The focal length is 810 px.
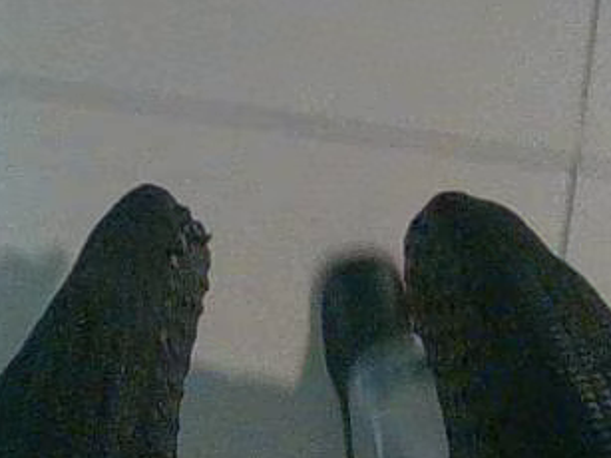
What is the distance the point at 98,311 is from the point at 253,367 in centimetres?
56.8

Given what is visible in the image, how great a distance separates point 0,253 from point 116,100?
6.08 inches

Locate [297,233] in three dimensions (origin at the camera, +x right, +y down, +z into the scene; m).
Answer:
(-0.007, 0.004, 0.634)

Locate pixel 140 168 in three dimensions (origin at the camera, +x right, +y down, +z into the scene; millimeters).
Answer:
(-129, -47, 620)

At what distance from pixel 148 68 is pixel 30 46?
3.90 inches

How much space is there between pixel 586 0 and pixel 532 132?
0.115 metres

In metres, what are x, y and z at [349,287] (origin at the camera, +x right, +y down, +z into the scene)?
(0.031, 0.043, 0.603)

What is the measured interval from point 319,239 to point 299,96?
0.115 m

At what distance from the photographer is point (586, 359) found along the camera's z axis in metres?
0.070

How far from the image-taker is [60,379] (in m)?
0.067

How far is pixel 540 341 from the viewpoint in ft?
0.238

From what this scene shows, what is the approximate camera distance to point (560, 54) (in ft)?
2.133

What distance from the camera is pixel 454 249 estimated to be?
0.089 meters

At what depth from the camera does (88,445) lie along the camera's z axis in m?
0.063

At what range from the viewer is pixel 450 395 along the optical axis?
0.293 feet

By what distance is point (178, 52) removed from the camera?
2.071 feet

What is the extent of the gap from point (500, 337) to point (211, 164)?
56.3 centimetres

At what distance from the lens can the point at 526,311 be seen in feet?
0.248
